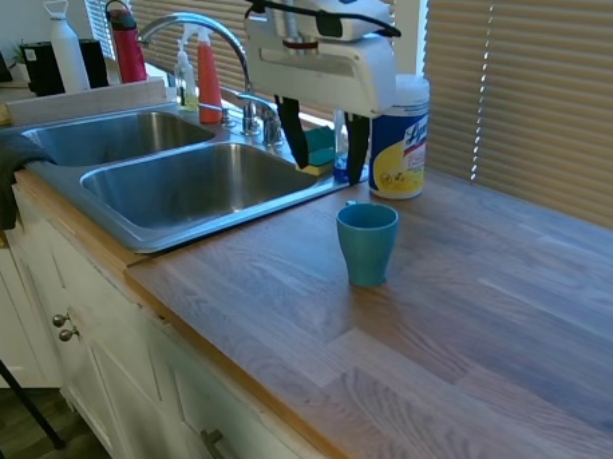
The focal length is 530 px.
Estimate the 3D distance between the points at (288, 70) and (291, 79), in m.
0.01
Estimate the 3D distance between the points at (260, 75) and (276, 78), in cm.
2.8
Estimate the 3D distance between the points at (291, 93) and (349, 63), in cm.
10.2
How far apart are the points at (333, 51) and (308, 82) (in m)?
0.06
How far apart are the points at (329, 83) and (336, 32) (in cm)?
6.6
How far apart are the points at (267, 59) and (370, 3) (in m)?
0.15
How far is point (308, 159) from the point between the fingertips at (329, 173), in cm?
4.1
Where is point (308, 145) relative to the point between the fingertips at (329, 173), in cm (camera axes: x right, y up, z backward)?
-2.8, 3.8, -1.1
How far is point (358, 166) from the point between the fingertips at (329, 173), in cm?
5.6
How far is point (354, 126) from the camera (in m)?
0.58
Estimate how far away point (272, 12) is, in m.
0.52
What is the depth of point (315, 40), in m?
0.54
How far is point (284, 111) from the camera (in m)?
0.64
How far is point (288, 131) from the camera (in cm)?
65.4
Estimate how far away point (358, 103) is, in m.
0.55
